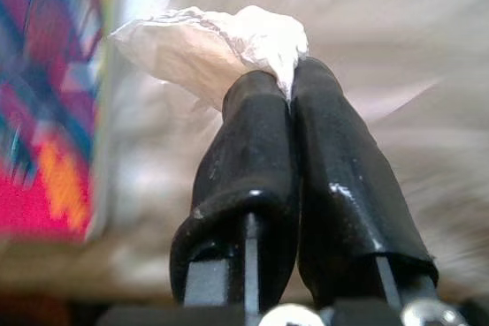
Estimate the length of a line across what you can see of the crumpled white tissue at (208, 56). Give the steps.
True size ≈ 3.0 cm
Opposite edges: (208, 11), (210, 104)
Size in pixels = √((210 - 208)² + (104 - 11)²) = 93 px
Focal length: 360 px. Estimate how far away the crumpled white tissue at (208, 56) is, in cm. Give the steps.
Depth = focal length · true size / size in pixels = 360 · 3.0 / 93 = 11.6 cm
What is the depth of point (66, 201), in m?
0.154
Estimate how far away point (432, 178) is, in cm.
15.6
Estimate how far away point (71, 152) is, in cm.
15.4
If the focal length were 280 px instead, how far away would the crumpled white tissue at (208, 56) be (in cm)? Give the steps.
Depth = focal length · true size / size in pixels = 280 · 3.0 / 93 = 9.0 cm
